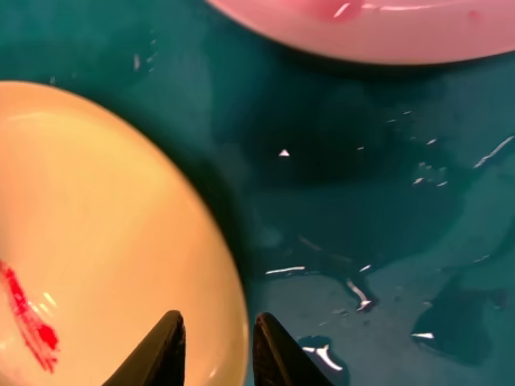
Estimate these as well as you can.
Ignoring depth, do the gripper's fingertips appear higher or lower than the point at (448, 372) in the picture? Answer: In the picture, the gripper's fingertips appear higher than the point at (448, 372).
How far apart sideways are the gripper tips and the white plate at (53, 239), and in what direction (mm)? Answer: It's 79 millimetres to the left.
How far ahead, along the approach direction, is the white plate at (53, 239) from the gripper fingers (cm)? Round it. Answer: Roughly 8 centimetres.
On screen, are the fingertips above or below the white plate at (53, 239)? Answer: The fingertips appear below the white plate at (53, 239) in the image.
